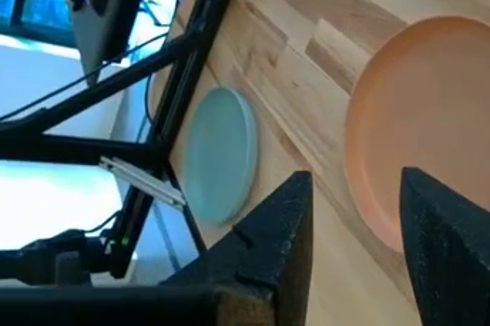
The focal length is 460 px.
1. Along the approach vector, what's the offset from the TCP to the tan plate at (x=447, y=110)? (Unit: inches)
9.7 inches
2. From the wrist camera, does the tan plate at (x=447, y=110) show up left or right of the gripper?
Right
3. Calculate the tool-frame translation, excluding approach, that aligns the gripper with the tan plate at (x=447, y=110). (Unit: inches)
Right: 3.8 inches, down: 2.9 inches
